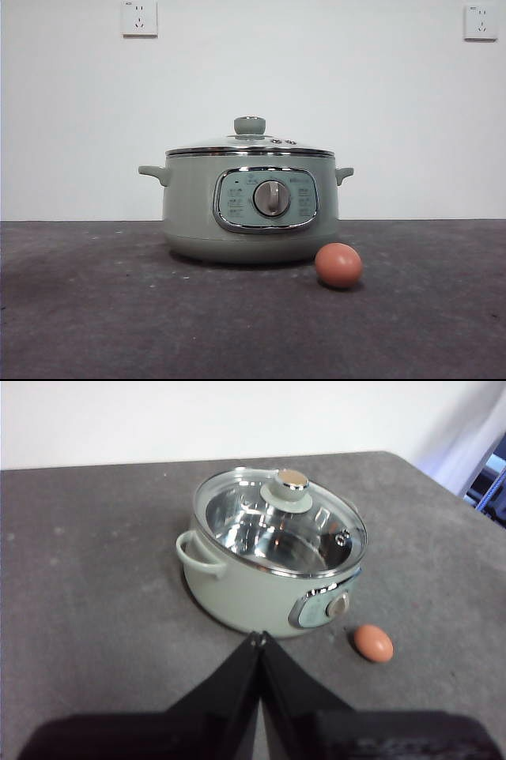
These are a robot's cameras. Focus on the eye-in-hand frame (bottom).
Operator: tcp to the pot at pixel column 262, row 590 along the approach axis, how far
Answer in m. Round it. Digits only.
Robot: 0.26
